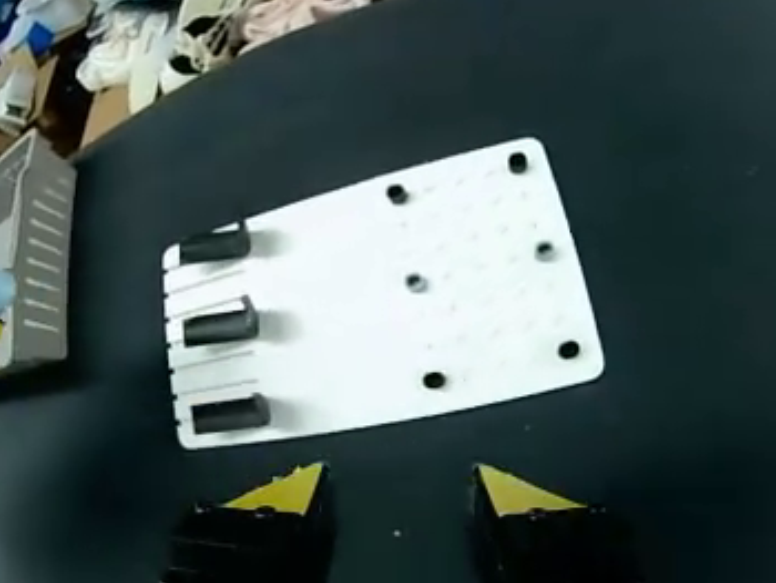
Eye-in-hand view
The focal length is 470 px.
Query: Quick check: width of the board (millimetres)? No need to be exact. Spell it out.
Result: One hundred fifty-eight millimetres
Query: Please estimate how far the basket @ [27, 258] lies from the board @ [382, 293]. I need it in millimetres. No need to be exact. Spell it out.
Result: Three hundred forty-six millimetres
